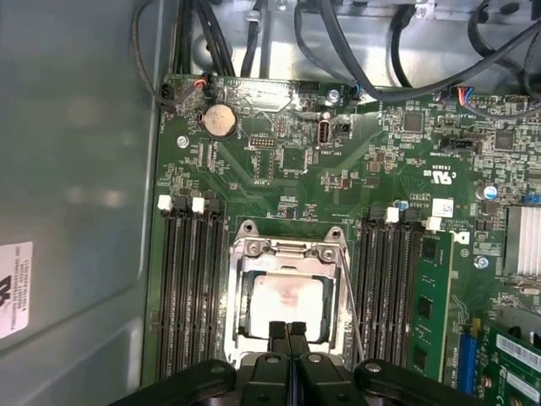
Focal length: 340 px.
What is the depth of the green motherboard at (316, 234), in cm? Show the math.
True size ≈ 22.5 cm
Endpoints: (152, 230), (506, 240)
Size in the image = √((506 − 152)² + (240 − 230)²) = 354 px
Distance = focal length × true size / size in the image = 340 × 22.5 / 354 = 21.6 cm
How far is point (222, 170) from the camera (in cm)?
21.5
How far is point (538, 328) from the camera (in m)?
0.160
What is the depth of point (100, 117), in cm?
15.1
